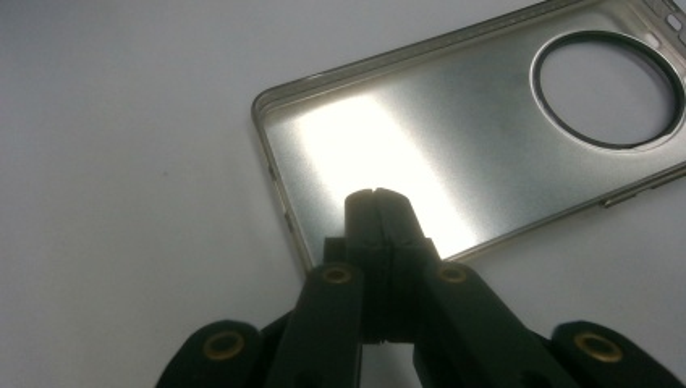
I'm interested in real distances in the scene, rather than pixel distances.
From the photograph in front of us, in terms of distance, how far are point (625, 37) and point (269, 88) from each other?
0.480ft

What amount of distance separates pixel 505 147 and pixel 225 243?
0.341 feet

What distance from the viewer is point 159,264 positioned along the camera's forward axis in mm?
113

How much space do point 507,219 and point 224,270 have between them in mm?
95

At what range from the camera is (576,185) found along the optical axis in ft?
0.402

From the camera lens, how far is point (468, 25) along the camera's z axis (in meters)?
0.147

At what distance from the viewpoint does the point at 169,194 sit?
0.121 m

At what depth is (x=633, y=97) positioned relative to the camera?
0.135 meters

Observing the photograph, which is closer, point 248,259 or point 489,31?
point 248,259

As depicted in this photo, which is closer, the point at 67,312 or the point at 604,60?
the point at 67,312

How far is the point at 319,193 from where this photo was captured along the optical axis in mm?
121

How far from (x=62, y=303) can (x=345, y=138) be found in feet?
0.347

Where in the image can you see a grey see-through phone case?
[452,138]

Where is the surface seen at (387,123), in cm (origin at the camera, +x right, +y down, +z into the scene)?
(1.7, -2.6, 13.1)

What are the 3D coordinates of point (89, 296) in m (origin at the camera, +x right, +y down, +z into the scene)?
(-0.079, 0.032, 0.110)

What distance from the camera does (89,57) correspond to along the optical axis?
140 millimetres

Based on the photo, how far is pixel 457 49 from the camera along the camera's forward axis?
0.143 metres
